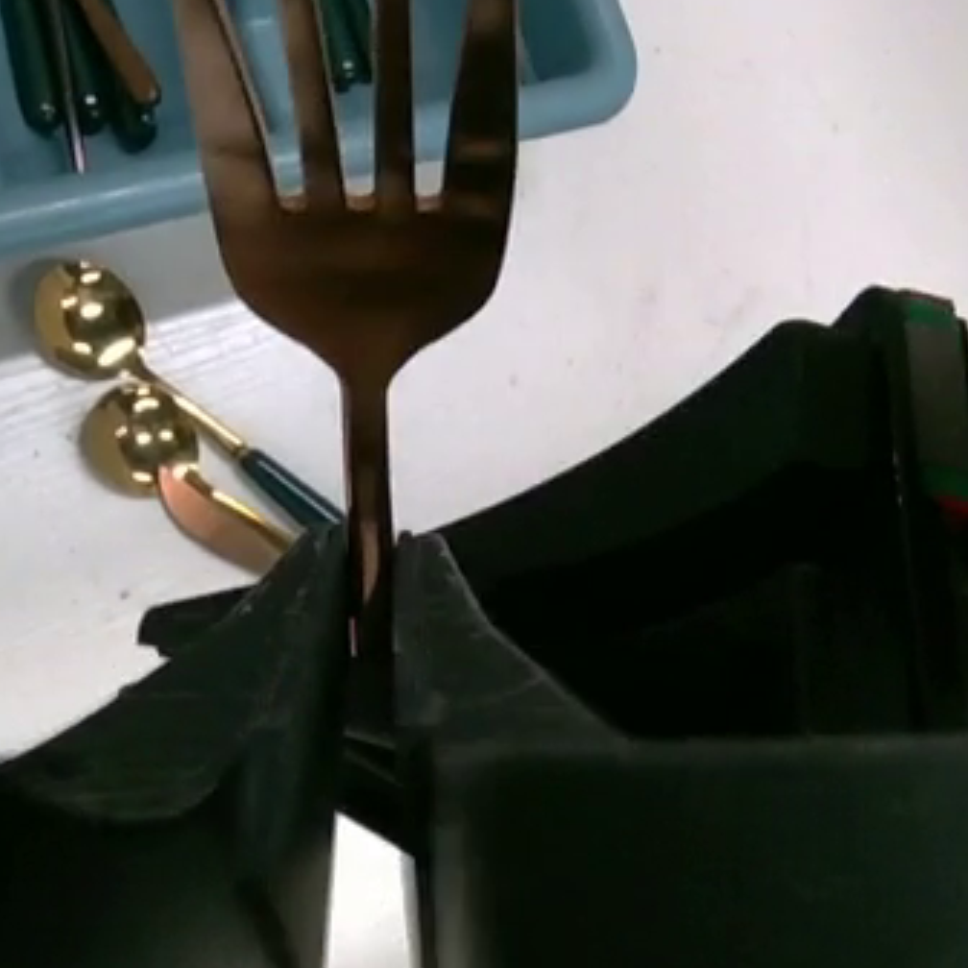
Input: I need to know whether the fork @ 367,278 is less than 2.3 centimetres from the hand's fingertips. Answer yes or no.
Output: No.
